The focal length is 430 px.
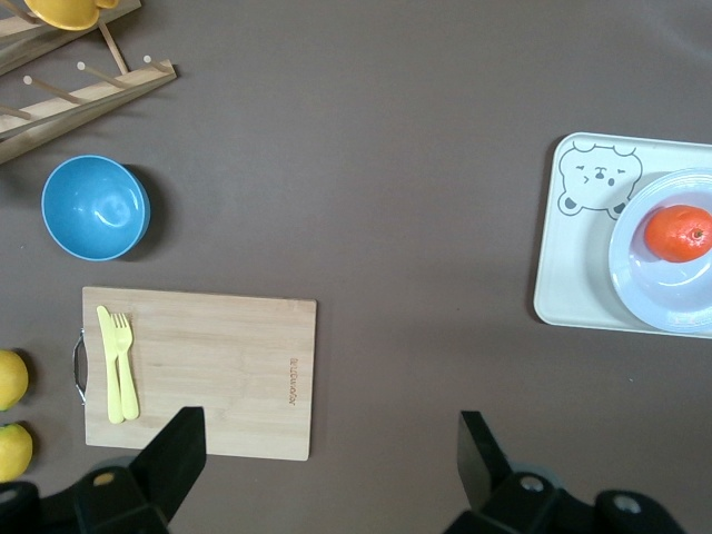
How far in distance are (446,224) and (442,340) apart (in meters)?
0.166

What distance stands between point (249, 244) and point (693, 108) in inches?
24.98

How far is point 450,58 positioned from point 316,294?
1.207 ft

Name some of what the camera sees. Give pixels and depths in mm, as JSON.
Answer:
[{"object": "plate", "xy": [625, 248], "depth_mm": 595}, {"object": "orange", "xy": [678, 233], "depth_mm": 544}]

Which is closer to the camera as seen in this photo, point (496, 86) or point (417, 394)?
point (496, 86)

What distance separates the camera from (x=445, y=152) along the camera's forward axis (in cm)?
58.9

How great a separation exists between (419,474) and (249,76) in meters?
0.617

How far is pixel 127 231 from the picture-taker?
58.4 cm

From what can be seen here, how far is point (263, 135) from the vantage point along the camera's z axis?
58.7cm

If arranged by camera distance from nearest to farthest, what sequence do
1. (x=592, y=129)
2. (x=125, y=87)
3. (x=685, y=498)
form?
(x=125, y=87), (x=592, y=129), (x=685, y=498)

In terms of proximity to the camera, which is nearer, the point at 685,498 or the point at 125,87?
the point at 125,87

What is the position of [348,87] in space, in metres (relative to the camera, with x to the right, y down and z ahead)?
(-0.014, -0.249, 0.579)

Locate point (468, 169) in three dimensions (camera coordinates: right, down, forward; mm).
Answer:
(150, -140, 591)

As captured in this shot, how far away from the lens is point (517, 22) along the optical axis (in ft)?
1.866

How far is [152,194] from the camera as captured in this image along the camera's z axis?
0.596m

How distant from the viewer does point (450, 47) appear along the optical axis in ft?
1.879

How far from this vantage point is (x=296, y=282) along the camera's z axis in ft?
1.998

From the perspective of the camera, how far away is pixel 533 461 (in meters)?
0.636
